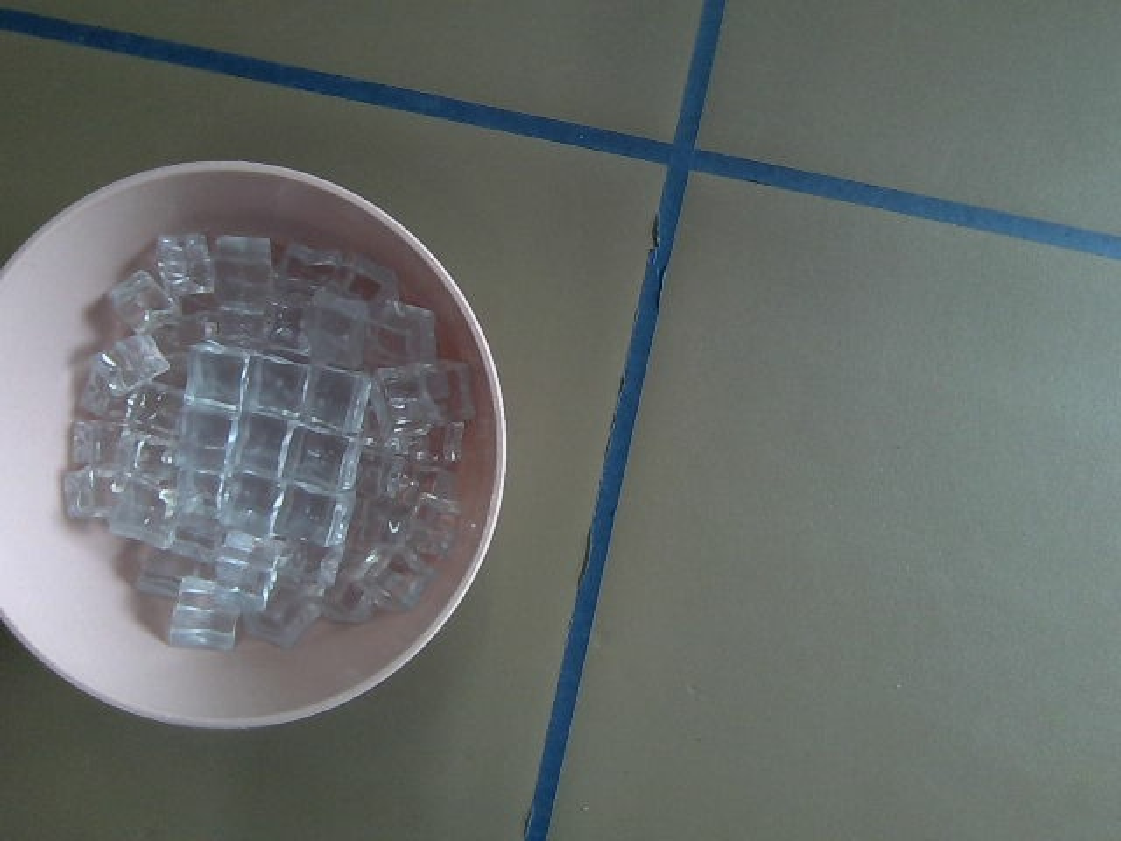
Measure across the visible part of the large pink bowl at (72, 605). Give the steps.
Real size ~ 20.1 cm
Edge pixels: (253, 163), (253, 726)
Size in the image = 726 - 163 = 563 px
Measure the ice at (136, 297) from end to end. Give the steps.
Real size ~ 2.2 cm
Edge pixels: (122, 281), (159, 323)
Size in the image = sqrt((159 - 122)**2 + (323 - 281)**2) = 56 px
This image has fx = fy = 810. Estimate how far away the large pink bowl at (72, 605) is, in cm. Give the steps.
Distance = focal length * real size / size in the image = 810 * 20.1 / 563 = 28.9 cm
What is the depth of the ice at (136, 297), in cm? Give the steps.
Distance = focal length * real size / size in the image = 810 * 2.2 / 56 = 31.8 cm
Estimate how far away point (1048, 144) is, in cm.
37.8
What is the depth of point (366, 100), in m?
0.380
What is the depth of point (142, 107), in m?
0.382
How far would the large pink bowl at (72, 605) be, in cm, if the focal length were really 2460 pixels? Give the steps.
Distance = focal length * real size / size in the image = 2460 * 20.1 / 563 = 87.8 cm
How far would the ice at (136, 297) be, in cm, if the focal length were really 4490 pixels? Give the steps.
Distance = focal length * real size / size in the image = 4490 * 2.2 / 56 = 176.4 cm
